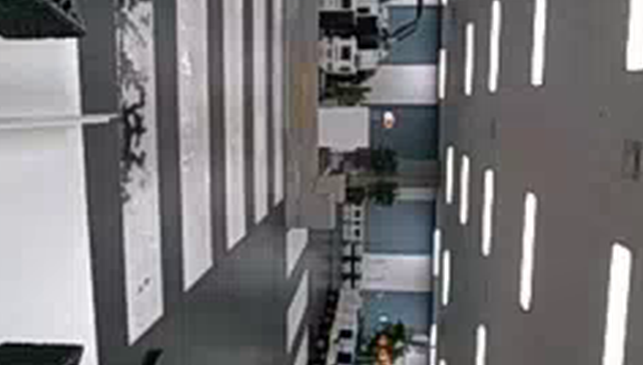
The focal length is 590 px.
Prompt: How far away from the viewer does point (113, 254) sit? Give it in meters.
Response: 2.32

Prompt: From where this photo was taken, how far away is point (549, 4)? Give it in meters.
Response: 5.86

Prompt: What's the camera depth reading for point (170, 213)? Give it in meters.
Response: 2.96

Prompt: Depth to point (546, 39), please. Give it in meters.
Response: 5.97

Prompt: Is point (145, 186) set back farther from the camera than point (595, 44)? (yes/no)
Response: No.

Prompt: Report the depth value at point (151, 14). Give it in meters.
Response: 2.66

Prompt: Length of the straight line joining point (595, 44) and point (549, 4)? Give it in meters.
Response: 1.39

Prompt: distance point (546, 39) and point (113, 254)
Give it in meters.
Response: 5.05

